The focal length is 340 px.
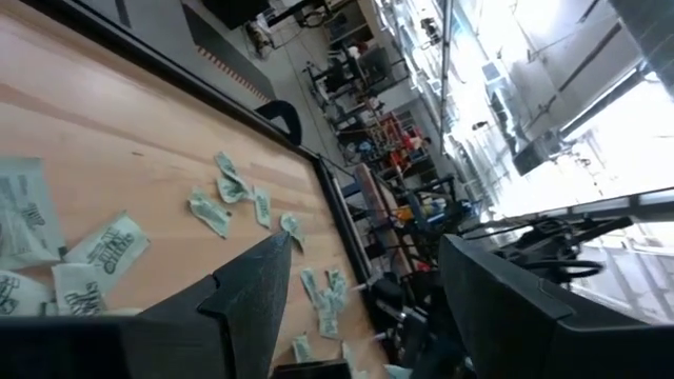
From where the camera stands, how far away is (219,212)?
369mm

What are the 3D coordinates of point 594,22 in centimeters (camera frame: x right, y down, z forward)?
(203.1, -135.2, 268.4)

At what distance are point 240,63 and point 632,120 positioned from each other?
10.827ft

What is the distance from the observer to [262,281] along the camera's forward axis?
8.2cm

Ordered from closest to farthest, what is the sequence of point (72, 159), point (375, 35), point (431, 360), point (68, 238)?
point (68, 238) → point (72, 159) → point (431, 360) → point (375, 35)

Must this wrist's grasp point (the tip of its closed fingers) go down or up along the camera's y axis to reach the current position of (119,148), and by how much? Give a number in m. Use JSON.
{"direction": "up", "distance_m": 0.055}

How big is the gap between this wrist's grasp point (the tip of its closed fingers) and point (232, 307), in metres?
0.054

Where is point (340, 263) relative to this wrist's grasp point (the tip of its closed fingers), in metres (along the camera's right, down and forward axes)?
(-0.007, 0.126, 0.585)

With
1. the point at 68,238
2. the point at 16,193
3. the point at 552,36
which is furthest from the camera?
the point at 552,36

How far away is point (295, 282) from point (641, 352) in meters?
0.443

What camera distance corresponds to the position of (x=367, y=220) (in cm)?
185.0

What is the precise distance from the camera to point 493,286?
0.079 metres

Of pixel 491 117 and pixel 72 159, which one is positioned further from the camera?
pixel 491 117

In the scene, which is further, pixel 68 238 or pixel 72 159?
pixel 72 159

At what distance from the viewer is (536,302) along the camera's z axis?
2.60 inches

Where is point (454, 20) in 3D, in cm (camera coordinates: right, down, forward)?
(139.0, -207.5, 408.7)

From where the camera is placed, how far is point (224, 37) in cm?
301.9

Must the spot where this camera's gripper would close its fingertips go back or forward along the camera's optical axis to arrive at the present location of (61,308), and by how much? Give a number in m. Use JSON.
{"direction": "forward", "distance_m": 0.073}

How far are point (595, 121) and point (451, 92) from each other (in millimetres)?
1607

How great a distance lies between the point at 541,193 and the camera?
377.2cm

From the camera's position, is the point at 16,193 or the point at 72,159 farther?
the point at 72,159

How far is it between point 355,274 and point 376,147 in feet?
11.910

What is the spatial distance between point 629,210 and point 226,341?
9.668 ft

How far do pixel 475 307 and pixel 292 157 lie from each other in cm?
62.7

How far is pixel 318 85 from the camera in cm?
447.0

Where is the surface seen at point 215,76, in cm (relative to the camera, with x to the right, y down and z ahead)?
(-88.4, -82.9, 242.5)

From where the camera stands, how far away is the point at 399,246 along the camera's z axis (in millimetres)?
1735
